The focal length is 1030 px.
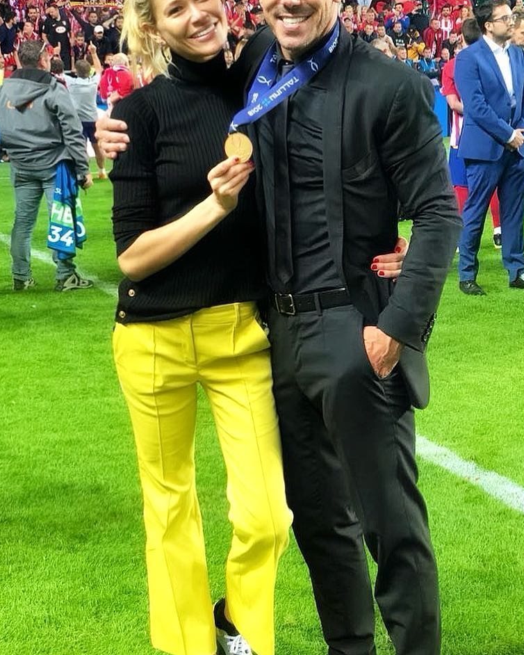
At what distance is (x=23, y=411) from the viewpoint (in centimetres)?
534

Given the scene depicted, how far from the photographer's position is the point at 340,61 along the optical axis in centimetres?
235

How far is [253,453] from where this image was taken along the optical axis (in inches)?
101

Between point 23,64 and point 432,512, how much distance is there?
17.5 feet

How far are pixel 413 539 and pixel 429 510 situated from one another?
1558 mm

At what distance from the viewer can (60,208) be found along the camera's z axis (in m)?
7.86

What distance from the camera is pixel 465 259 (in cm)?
754

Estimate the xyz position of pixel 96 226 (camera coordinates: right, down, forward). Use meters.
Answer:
(-1.74, -1.06, 10.84)

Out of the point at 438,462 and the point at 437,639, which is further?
the point at 438,462

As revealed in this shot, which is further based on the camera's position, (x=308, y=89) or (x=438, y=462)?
(x=438, y=462)

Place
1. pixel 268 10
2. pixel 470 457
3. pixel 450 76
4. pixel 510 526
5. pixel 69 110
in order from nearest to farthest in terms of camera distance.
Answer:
1. pixel 268 10
2. pixel 510 526
3. pixel 470 457
4. pixel 69 110
5. pixel 450 76

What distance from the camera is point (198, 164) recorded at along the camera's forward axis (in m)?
2.46

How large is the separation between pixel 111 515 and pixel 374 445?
1882 mm

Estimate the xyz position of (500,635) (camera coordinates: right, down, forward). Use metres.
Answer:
(0.70, 0.91, 3.08)

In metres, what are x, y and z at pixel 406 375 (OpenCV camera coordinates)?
(0.34, 0.11, 2.43)

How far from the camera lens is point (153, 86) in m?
2.49

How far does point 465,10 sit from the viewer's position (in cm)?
2445

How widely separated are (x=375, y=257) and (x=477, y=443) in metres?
2.44

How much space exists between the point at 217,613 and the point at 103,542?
1.00 meters

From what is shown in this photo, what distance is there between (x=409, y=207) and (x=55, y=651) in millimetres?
1724

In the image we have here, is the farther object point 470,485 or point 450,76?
point 450,76

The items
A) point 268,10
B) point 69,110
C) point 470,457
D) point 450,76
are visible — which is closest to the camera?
point 268,10

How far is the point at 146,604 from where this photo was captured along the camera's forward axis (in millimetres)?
3329
